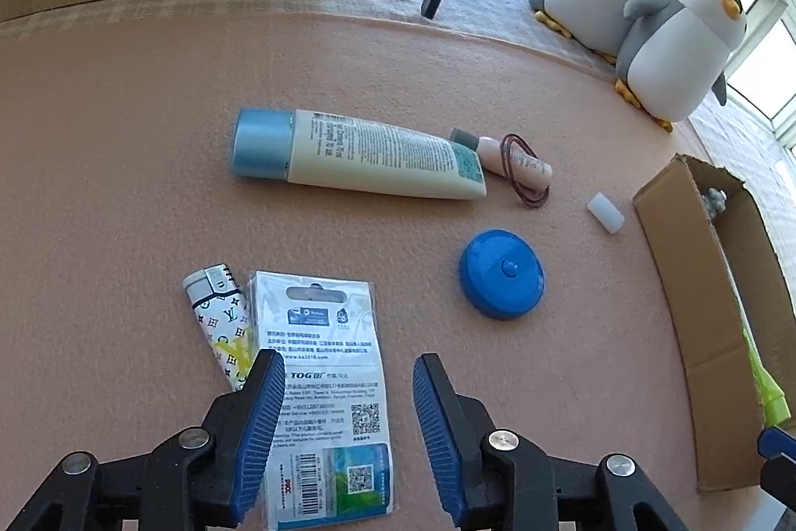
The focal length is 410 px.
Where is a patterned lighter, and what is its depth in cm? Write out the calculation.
Pixel: (219, 314)
Endpoints: (205, 335), (247, 314)
Size in pixels = √((247 - 205)² + (335 - 314)²) = 47 px
Physical size ≈ 2.0 cm
Depth = focal length · physical size / size in pixels = 410 · 2.0 / 47 = 17.4 cm
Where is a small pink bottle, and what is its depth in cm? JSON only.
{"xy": [518, 157], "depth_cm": 24.2}
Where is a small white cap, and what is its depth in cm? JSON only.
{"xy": [605, 214], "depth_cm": 25.4}
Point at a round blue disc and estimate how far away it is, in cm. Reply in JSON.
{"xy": [502, 272], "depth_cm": 20.4}
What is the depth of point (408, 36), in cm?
31.5
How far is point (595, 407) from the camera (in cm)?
19.3
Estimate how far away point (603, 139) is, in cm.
31.6
